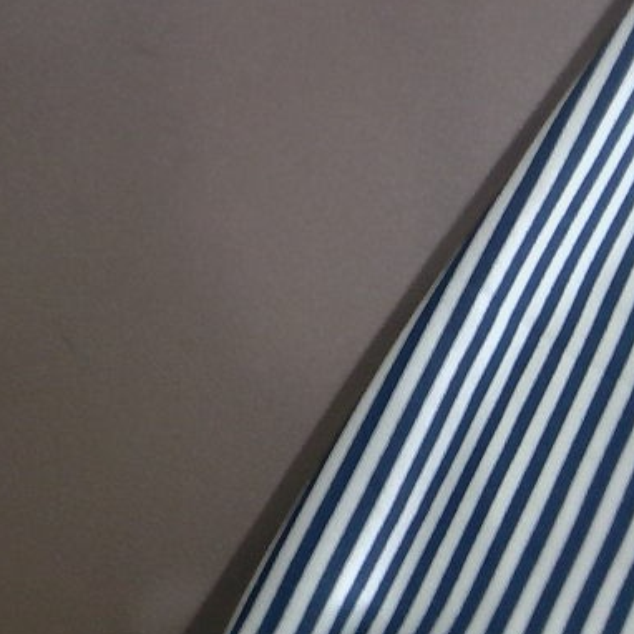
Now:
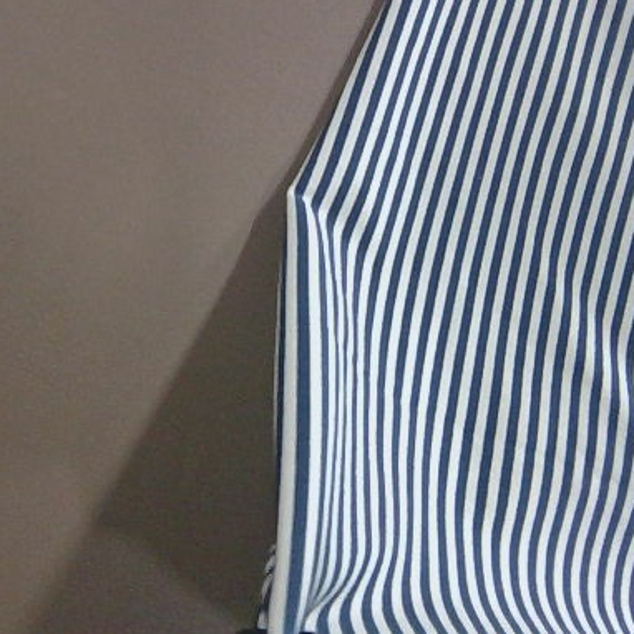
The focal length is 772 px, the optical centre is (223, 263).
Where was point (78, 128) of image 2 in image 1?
[277, 80]
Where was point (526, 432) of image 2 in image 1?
out of view
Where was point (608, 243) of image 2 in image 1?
out of view
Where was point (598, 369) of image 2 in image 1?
out of view
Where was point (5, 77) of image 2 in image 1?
out of view
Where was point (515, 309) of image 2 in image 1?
out of view
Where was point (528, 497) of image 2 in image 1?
out of view
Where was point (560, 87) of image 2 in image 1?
out of view
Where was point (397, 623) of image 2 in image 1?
out of view
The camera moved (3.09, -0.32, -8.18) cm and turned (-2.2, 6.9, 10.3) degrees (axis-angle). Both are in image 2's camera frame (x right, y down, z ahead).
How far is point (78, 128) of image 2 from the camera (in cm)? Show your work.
In image 1: (277, 80)
Lens distortion: small
Without the rotation = (277, 80) rotated by (2.2, -6.9, -10.3) degrees = (148, 50)
Disparity in y = 50 - 128 = -78 px
Pixels from centre = 50 - 263 = -213 px
Depth = (focal length × move down - pixels from centre × move ahead) / disparity = (772 × (-0.32) - (-213) × (-8.18)) / (-78) = (-247.04 - 1742.34) / (-78) = -1989.38 / (-78) = 25.5 cm
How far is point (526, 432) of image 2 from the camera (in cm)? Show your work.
In image 1: out of view, so can't triangulate
Depth ≈ 28.7 cm
